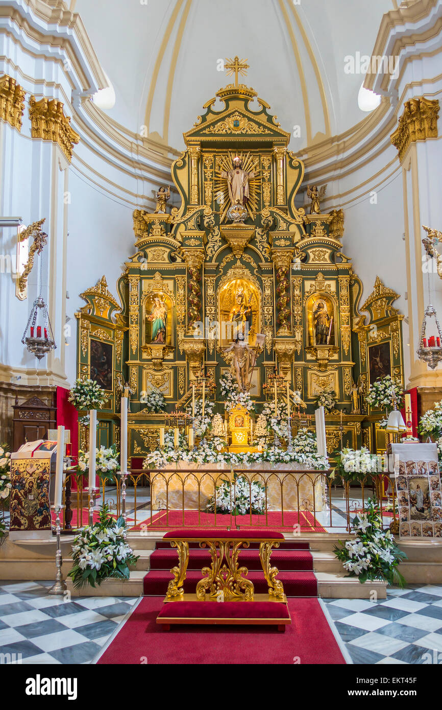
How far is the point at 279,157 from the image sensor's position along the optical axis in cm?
1781

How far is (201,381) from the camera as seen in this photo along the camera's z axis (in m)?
16.8

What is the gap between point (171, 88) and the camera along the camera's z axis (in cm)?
1997

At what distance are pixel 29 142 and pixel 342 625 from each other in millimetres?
11837

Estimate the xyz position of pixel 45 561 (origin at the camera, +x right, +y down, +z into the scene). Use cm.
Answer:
(-227, 266, 702)

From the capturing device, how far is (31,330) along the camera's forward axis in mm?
10992

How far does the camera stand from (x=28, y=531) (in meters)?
7.09

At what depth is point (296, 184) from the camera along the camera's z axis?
17.9m

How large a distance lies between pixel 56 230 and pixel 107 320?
3.82m

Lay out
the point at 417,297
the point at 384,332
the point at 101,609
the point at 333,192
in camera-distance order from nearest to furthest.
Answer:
the point at 101,609
the point at 417,297
the point at 384,332
the point at 333,192

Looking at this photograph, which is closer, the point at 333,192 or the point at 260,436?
the point at 260,436

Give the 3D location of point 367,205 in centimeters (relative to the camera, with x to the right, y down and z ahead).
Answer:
(460, -469, 1702)

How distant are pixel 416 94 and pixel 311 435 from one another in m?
8.67

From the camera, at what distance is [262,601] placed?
5.45 meters

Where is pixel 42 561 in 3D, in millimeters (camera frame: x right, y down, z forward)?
(-2303, 2666, 7012)

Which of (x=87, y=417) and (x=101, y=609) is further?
(x=87, y=417)

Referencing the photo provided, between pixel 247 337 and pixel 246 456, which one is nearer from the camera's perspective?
pixel 246 456

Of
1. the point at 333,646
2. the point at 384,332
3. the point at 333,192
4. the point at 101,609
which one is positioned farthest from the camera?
the point at 333,192

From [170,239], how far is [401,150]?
293 inches

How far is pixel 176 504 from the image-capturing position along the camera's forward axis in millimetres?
9719

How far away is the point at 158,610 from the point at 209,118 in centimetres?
1632

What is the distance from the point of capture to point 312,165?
1928 centimetres

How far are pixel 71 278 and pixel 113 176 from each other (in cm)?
485
